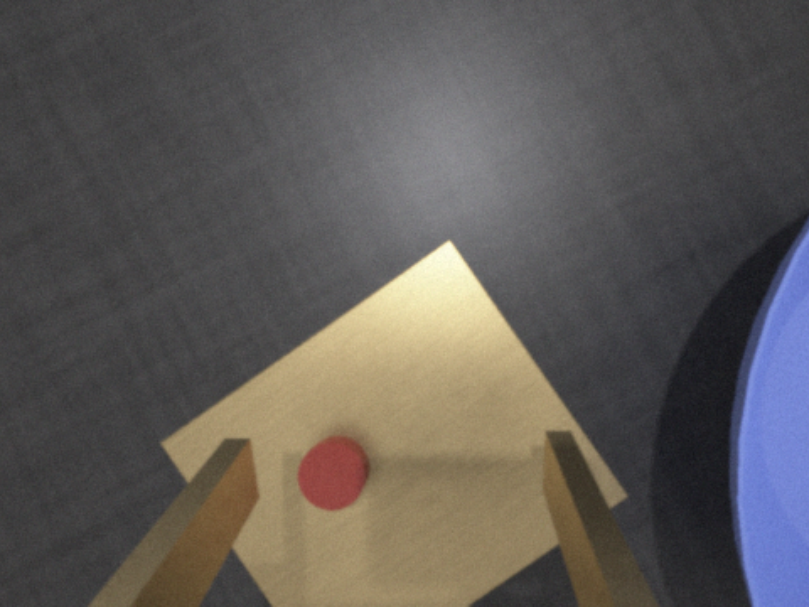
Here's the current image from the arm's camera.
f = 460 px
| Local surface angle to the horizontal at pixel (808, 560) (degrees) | 47 |
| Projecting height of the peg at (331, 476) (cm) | 0.8 |
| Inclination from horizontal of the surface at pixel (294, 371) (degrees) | 0 |
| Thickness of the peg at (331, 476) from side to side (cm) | 2.2 |
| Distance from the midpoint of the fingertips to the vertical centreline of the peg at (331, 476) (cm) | 3.0 |
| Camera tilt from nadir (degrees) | 7 |
